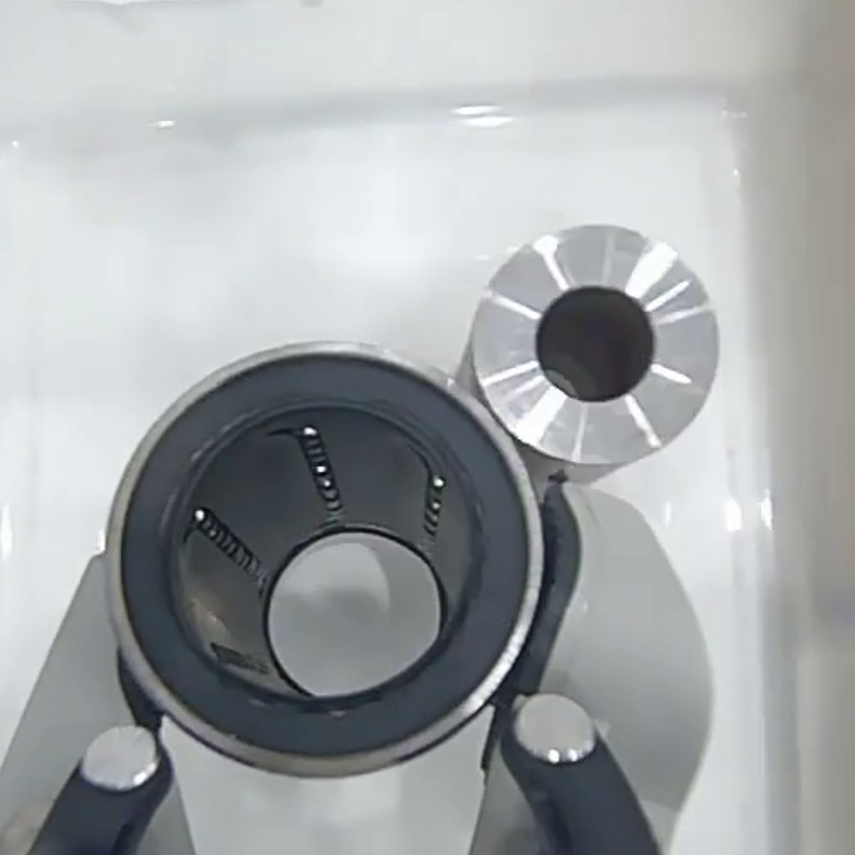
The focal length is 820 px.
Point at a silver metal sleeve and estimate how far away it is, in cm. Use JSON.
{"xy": [668, 343], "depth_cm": 12.3}
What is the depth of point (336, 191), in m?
0.18
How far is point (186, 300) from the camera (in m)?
0.18
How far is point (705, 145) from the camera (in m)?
0.17
